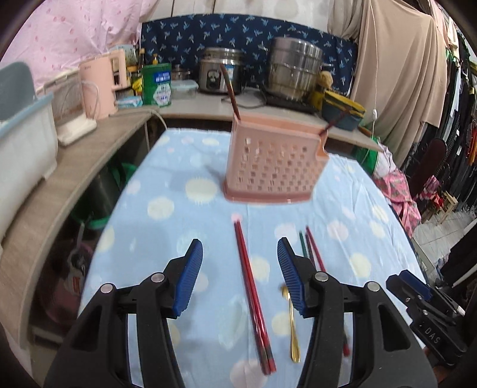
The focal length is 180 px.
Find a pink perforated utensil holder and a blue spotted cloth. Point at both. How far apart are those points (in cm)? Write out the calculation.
Pink perforated utensil holder: pixel (273, 162), depth ≈ 28.7 cm
Blue spotted cloth: pixel (167, 209), depth ≈ 29.7 cm
Gap across the image ≈ 19.4 cm
Depth gap = 29.7 − 28.7 = 1.0 cm
Distance = √(gap across the image² + depth gap²) = √(19.4² + 1.0²) = 19.4 cm
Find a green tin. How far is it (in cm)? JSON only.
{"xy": [156, 85], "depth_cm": 56.4}
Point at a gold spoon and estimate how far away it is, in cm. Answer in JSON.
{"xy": [292, 328], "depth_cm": 18.4}
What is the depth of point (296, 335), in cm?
17.6
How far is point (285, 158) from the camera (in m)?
0.285
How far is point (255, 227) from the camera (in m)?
0.301
